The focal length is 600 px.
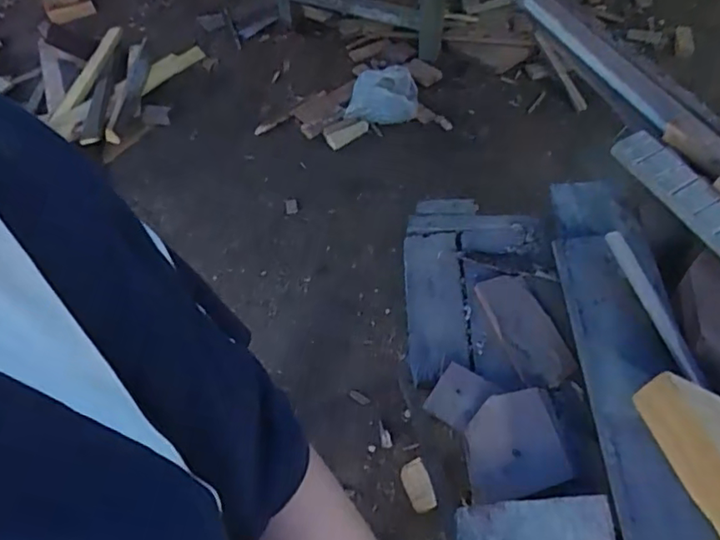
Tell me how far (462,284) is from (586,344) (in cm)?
16.6

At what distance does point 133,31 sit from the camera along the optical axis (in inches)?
85.76

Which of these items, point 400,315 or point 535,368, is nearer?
point 535,368

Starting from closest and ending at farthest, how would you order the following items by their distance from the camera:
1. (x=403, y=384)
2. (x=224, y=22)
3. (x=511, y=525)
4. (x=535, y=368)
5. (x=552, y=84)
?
(x=511, y=525), (x=535, y=368), (x=403, y=384), (x=552, y=84), (x=224, y=22)

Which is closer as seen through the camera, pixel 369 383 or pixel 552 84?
pixel 369 383

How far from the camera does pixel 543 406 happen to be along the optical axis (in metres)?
0.53

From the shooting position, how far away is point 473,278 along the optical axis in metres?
0.65

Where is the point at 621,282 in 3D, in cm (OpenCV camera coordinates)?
(24.1, 1.2, 54.9)

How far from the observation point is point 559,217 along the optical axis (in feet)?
2.02

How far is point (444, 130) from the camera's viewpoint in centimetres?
174.0

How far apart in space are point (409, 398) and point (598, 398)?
29.11 inches

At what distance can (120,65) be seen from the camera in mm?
2089

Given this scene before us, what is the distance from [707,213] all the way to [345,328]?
910 millimetres

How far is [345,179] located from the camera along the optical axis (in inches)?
62.64

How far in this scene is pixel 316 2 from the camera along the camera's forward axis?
205.7cm

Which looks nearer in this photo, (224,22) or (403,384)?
(403,384)

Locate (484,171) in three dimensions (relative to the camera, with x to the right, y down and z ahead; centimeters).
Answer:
(31.4, -24.8, 150.0)

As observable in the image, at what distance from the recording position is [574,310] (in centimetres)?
54.1

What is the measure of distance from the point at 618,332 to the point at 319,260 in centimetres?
98.9

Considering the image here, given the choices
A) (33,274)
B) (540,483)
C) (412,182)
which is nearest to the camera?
(33,274)

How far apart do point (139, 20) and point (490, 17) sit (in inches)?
49.64

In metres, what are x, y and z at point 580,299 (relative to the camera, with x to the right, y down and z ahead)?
(0.203, 0.027, 0.549)

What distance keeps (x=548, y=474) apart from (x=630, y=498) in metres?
0.07
